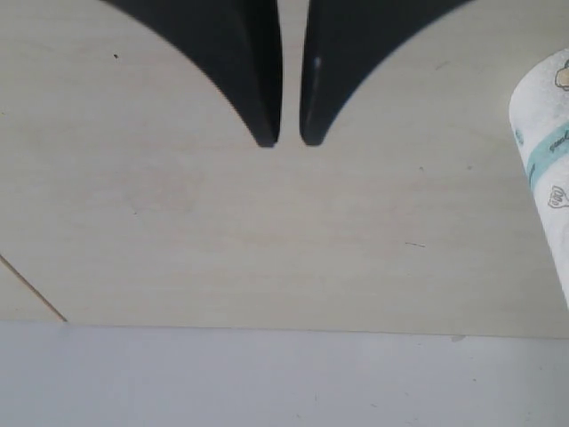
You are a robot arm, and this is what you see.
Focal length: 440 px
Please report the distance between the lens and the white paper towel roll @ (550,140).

~0.264 meters

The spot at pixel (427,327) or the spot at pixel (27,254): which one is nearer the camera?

The spot at pixel (27,254)

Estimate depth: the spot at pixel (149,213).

~0.437 meters

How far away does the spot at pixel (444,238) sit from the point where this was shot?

~0.458 meters

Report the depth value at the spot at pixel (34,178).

~0.398 meters

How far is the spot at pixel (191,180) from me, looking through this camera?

~0.394 meters

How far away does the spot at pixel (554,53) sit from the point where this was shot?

~0.285 meters

